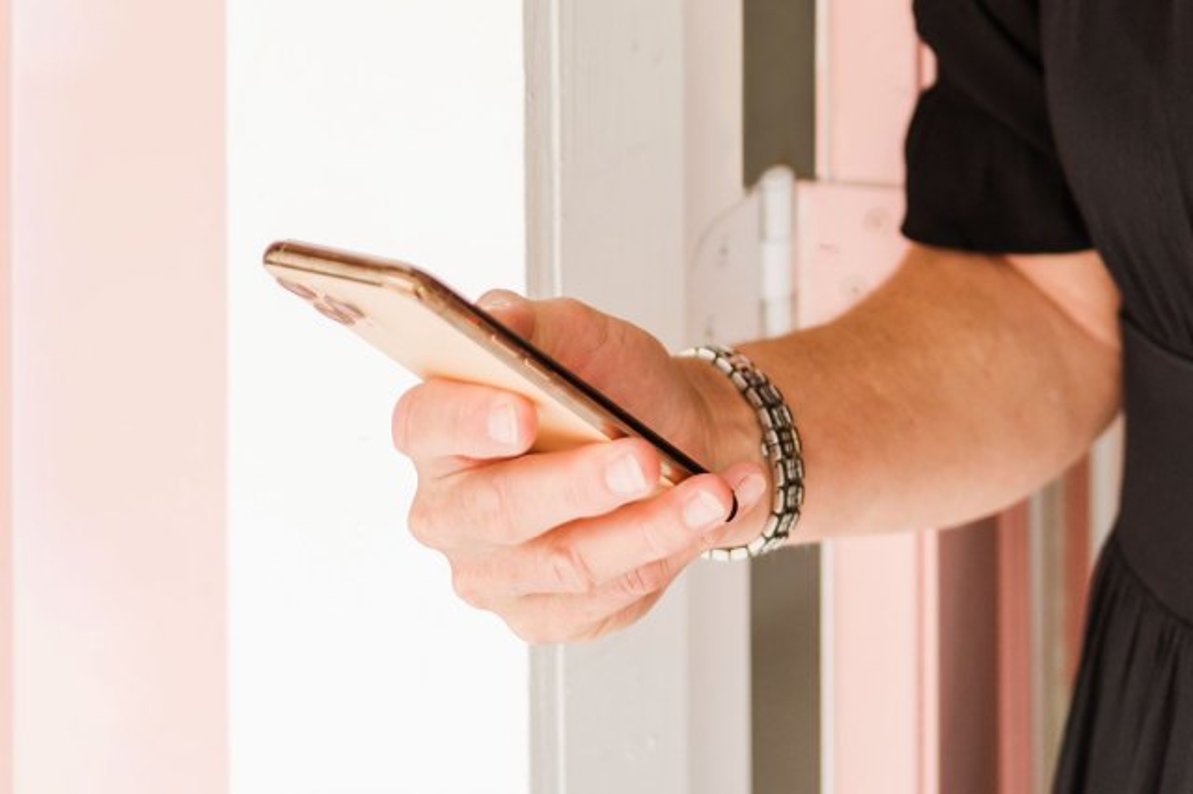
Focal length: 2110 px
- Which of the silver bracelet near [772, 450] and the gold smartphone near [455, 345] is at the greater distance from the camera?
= silver bracelet
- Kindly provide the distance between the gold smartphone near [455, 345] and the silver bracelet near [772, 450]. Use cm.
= 18.6
